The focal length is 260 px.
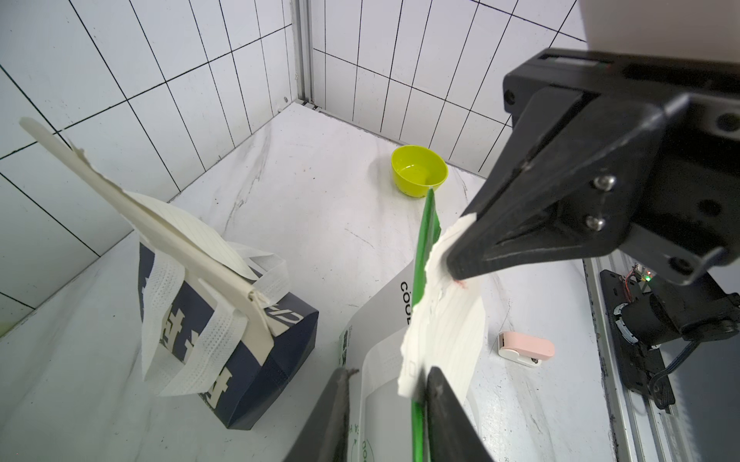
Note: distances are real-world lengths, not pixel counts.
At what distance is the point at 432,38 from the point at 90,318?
2.167 ft

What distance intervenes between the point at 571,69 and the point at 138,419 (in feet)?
1.41

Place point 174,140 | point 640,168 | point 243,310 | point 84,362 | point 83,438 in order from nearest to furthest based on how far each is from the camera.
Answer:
1. point 640,168
2. point 243,310
3. point 83,438
4. point 84,362
5. point 174,140

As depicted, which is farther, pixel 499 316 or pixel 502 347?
pixel 499 316

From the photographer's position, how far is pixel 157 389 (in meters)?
0.19

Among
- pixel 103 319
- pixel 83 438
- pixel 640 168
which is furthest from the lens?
pixel 103 319

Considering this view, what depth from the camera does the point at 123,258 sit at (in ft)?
1.12

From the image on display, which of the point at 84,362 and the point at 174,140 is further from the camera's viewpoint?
the point at 174,140

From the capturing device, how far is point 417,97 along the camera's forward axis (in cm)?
60.1

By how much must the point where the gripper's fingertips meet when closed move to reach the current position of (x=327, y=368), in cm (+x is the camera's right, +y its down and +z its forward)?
(-6.8, 10.5, 22.1)

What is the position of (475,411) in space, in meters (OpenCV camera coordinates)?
(0.113, 0.206, 0.318)

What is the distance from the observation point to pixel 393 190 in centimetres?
51.4

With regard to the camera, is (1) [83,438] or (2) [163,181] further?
(2) [163,181]

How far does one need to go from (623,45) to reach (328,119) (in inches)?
22.85

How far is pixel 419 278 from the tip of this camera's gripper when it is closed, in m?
0.04

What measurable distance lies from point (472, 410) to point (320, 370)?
0.630 feet

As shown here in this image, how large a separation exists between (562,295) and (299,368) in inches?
17.04

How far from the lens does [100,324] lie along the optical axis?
29.5 centimetres

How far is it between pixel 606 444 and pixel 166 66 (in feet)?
2.42

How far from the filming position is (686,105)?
0.265 ft

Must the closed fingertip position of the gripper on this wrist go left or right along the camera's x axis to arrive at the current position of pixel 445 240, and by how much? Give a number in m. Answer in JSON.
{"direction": "right", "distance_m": 0.025}

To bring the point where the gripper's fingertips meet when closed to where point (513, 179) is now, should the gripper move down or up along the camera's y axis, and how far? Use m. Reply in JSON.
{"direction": "up", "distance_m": 0.070}

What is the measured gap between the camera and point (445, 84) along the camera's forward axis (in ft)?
1.84

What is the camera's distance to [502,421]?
0.32 metres

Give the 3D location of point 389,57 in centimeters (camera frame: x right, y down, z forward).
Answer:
(1.4, -35.5, 56.4)

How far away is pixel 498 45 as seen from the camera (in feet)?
1.59

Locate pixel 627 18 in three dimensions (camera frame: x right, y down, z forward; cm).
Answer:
(8.7, -7.2, 9.3)
